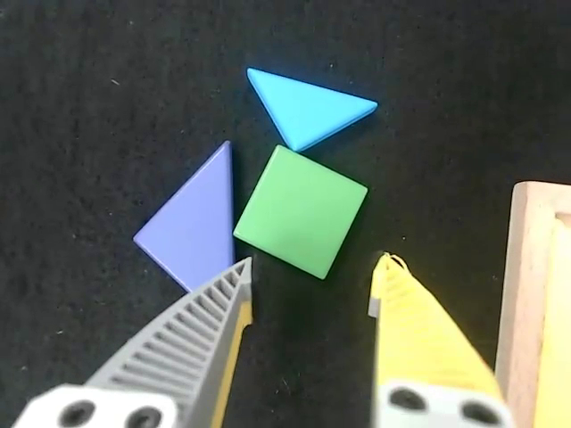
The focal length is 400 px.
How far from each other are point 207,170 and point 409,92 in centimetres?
7.8

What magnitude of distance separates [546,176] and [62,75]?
17.9cm

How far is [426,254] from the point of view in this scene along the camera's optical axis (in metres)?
0.144

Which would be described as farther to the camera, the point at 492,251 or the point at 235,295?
the point at 492,251

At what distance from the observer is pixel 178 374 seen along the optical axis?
0.272 feet

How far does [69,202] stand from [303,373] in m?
0.103

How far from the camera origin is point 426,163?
5.74 inches

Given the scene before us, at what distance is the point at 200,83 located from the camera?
0.489ft

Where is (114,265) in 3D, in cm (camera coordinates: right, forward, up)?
(-5.8, 14.5, -2.0)

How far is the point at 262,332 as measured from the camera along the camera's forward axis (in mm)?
143

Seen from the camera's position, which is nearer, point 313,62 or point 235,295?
point 235,295

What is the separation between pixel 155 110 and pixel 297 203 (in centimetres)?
6.3

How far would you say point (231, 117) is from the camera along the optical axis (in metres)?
0.148

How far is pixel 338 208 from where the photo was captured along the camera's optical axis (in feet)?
0.446

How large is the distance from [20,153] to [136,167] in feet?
0.140

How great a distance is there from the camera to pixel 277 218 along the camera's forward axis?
13.6 centimetres

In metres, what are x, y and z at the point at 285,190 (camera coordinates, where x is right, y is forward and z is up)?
(0.003, 0.136, 0.006)

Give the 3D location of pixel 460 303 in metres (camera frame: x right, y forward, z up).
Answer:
(0.065, 0.143, -0.033)

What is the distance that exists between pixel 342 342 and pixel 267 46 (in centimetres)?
11.0

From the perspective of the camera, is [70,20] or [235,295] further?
[70,20]

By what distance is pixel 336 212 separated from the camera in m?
0.136
